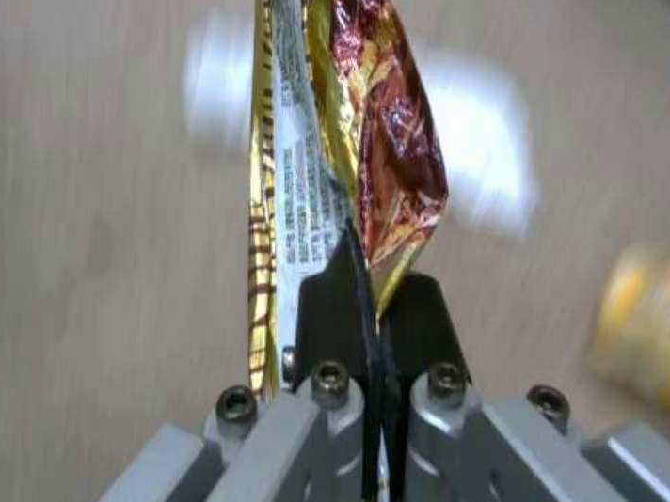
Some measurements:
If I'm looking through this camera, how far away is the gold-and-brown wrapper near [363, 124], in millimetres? 127 mm
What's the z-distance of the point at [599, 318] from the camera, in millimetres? 220 mm
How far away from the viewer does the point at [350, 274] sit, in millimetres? 122 mm
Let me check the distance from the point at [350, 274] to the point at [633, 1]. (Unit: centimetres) 61.1 cm
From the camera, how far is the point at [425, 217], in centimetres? 12.2 cm
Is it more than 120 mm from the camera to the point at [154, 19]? yes
